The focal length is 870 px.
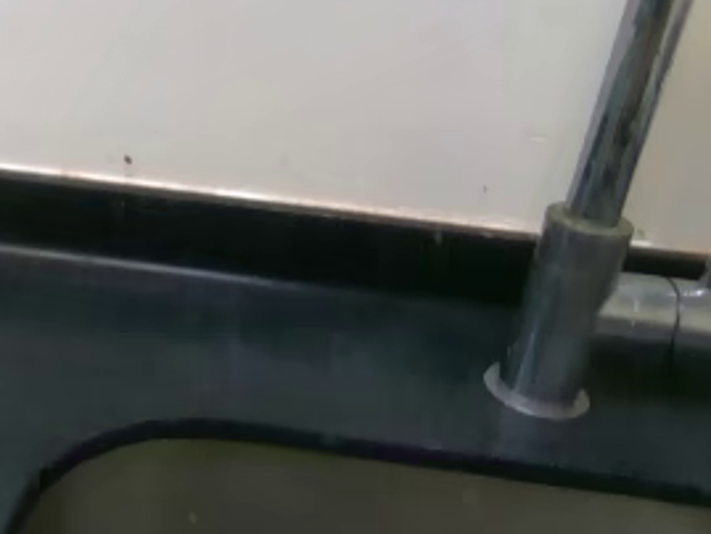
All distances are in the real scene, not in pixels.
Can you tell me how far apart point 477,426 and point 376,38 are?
8.11 inches

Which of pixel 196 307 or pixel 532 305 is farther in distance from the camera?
pixel 196 307

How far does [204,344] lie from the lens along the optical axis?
1.448 ft

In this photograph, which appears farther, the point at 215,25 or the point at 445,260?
the point at 445,260

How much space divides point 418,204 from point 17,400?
0.254 metres

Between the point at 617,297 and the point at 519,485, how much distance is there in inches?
3.77

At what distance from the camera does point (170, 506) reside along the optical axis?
37.4cm

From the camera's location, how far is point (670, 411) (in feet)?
1.529

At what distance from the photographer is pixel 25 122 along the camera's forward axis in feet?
1.560

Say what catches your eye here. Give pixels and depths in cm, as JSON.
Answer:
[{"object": "tap", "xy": [617, 128], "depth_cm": 38.8}]

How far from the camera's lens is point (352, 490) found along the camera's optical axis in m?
0.392

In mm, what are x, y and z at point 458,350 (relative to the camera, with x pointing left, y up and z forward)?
(-52, -44, 481)

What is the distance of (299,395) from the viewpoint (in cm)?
41.9

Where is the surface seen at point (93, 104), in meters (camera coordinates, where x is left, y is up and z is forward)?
(0.148, 0.093, 0.474)

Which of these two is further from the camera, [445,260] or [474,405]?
[445,260]

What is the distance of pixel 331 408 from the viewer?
0.413 metres

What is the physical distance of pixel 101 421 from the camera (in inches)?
14.61

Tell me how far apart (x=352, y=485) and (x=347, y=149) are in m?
0.194
